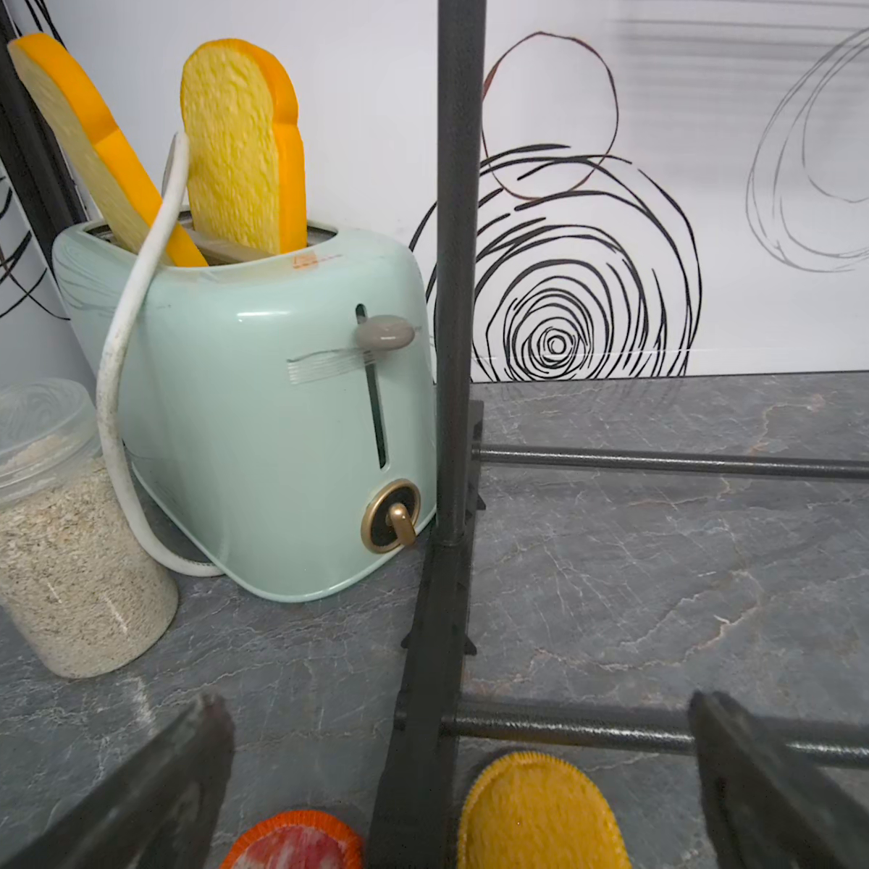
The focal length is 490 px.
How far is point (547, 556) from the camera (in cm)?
29.7
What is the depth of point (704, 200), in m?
0.46
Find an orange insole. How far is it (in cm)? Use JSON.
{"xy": [540, 814], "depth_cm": 18.5}
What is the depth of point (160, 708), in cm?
22.6
